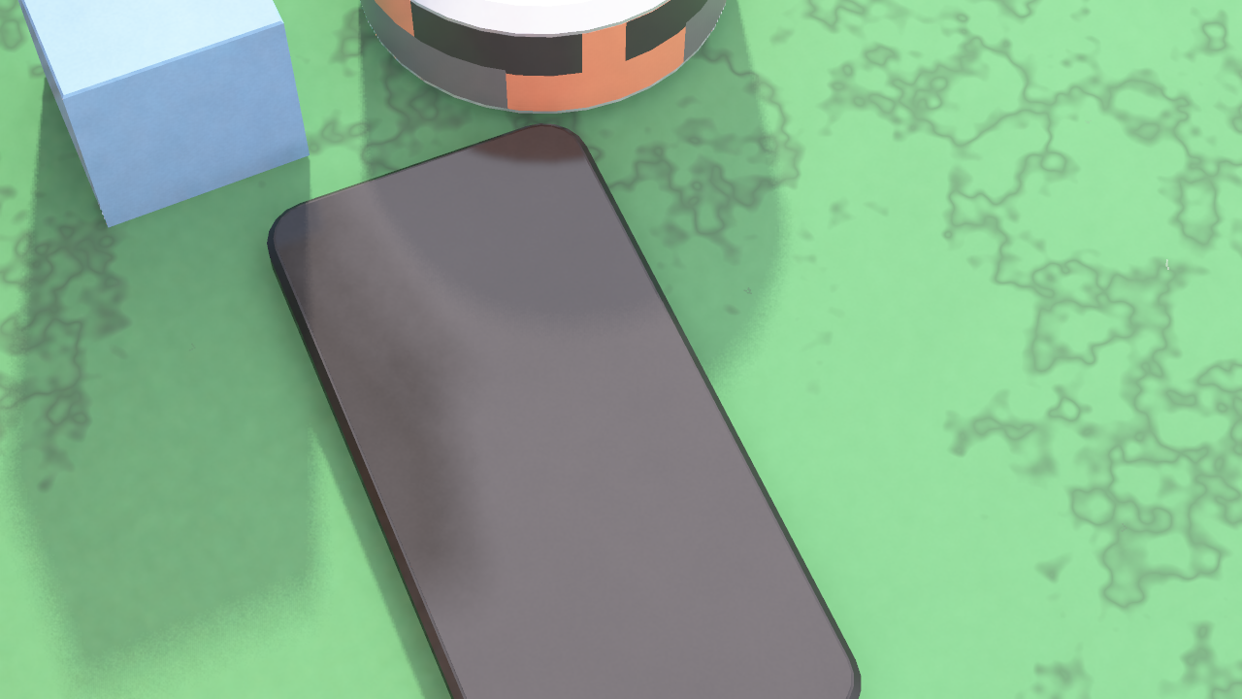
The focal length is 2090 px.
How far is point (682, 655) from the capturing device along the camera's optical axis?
0.385 m

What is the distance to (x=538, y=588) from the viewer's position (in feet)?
1.284

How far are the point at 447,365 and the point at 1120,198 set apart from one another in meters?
0.149

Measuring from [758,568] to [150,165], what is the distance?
0.150 metres

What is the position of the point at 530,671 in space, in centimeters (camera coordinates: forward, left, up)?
(38.3, 1.7, -5.9)

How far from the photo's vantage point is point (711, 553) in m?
0.395

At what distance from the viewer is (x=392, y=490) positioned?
40.1cm

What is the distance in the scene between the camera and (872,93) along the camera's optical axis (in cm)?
46.2

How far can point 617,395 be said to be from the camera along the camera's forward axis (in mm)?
413

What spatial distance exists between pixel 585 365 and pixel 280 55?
8.7 cm

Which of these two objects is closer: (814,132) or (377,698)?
(377,698)

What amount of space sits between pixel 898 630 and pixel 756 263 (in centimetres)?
8.6

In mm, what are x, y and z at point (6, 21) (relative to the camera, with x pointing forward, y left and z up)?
(469, 138, 73)

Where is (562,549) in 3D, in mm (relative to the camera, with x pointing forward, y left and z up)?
(396, 11, -38)

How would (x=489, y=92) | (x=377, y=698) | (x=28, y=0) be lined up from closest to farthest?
1. (x=377, y=698)
2. (x=28, y=0)
3. (x=489, y=92)

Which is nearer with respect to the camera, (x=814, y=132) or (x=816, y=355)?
(x=816, y=355)

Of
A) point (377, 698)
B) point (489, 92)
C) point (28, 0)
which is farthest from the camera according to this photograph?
point (489, 92)

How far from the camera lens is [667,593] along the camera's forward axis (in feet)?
1.283

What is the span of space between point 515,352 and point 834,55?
4.23 inches

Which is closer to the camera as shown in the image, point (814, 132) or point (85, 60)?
point (85, 60)

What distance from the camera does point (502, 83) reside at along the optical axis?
17.50 inches

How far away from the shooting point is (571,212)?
1.426 ft
